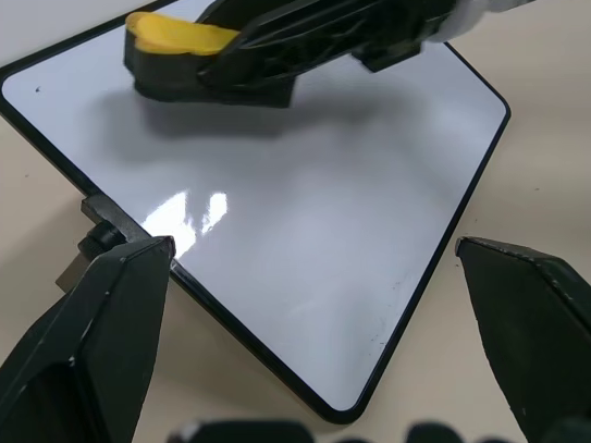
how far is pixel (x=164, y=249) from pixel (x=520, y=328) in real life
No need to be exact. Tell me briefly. In the real scene, pixel (x=520, y=328) and pixel (x=164, y=249) are separated by 8 centimetres, point to point.
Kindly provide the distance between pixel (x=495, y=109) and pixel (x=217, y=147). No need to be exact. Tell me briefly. Between pixel (x=495, y=109) and pixel (x=217, y=147), the distance is 23 centimetres.
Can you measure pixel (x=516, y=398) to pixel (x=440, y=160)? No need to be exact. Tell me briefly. The distance separating pixel (x=516, y=398) and pixel (x=440, y=160) is roughly 20 centimetres.
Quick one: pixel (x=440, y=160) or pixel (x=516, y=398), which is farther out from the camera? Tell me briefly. Of the two, pixel (x=516, y=398) and pixel (x=440, y=160), the farther is pixel (x=440, y=160).
